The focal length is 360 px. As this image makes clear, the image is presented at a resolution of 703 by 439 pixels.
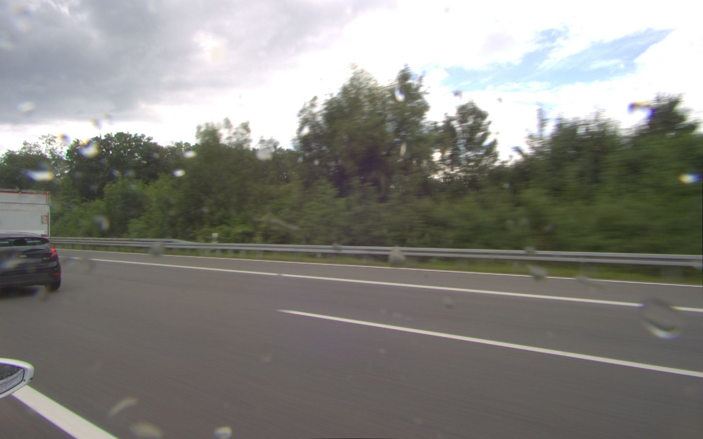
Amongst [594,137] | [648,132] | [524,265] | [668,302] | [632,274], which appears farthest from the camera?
[648,132]

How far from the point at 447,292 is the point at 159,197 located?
25.4 meters

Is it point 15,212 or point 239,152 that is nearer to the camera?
point 15,212

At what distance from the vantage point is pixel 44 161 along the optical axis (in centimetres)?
1889

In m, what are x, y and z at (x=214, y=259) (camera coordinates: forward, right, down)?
(17.50, -6.69, 1.57)

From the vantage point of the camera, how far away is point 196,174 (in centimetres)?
2567

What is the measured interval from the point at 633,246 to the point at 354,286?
10388 millimetres

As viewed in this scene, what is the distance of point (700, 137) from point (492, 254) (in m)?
18.0

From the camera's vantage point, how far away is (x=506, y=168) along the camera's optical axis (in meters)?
27.5

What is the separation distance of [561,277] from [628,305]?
4144 millimetres

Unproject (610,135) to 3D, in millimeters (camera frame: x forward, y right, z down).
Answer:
(23252, 16754, -5617)

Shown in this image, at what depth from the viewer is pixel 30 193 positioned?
18515mm

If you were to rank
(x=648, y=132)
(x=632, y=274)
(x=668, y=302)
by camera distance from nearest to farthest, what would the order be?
(x=668, y=302), (x=632, y=274), (x=648, y=132)

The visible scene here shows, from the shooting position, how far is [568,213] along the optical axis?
51.4 ft

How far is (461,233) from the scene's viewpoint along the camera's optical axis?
52.3ft

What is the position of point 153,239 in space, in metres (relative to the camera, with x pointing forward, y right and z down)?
(28.51, -15.71, 1.04)

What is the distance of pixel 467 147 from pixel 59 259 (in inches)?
1128

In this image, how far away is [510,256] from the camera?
12.5m

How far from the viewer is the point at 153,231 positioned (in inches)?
1103

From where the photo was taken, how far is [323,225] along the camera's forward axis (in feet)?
64.7

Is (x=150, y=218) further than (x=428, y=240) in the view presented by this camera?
Yes

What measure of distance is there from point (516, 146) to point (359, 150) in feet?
40.7

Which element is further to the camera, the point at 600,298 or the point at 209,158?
the point at 209,158
